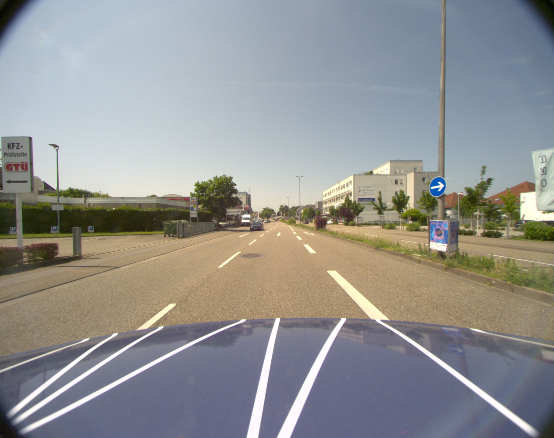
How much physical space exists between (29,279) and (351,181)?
61.1 meters

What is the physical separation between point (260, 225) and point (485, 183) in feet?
77.0

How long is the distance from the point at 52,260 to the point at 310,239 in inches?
536

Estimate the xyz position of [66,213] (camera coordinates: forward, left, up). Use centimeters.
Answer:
(1981, 2152, 74)

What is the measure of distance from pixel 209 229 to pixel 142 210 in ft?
25.7

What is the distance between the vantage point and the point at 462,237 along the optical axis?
16.4 metres

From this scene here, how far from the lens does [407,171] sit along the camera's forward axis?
5581 centimetres

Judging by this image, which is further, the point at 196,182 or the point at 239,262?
the point at 196,182

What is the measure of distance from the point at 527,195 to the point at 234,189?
2231 inches

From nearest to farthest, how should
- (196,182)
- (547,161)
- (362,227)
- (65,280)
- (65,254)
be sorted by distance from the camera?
1. (65,280)
2. (65,254)
3. (547,161)
4. (196,182)
5. (362,227)

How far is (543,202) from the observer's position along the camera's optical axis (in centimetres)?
1245

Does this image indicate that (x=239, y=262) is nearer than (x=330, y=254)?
Yes

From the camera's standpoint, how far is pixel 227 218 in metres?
47.2

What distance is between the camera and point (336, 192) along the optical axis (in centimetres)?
7171

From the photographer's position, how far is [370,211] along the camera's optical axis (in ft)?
183

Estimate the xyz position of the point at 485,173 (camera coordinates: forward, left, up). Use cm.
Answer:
(1573, -1678, 386)

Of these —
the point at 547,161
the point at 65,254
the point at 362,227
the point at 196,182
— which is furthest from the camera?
the point at 362,227

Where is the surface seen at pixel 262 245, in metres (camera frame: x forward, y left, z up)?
(12.49, 0.98, -1.58)

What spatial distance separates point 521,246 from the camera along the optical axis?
11.4 m

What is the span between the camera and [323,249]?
1025 centimetres

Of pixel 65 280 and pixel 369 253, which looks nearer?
pixel 65 280

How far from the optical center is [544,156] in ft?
41.0

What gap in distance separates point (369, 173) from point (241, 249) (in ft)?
201
